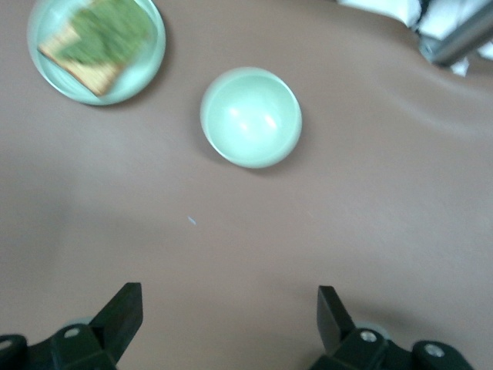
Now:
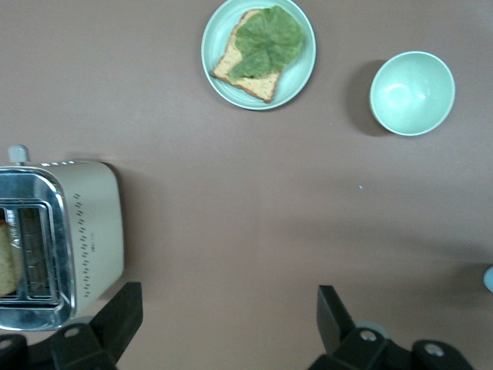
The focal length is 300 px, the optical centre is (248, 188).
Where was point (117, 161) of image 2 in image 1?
out of view
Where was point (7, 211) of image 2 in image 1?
out of view
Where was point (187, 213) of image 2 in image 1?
out of view
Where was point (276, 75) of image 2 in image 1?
[111, 68]
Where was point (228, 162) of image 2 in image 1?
[40, 157]
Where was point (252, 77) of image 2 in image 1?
[82, 62]
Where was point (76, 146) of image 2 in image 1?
out of view
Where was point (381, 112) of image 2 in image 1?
[224, 136]
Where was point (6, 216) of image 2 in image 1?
out of view
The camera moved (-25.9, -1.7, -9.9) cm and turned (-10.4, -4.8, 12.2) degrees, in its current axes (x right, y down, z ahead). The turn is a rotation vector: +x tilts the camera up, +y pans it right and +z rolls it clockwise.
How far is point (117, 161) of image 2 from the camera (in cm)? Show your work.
Same point in image 1: out of view, so can't triangulate
Depth ≈ 58.6 cm
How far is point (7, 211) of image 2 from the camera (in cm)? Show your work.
Same point in image 1: out of view, so can't triangulate
Depth ≈ 42.4 cm
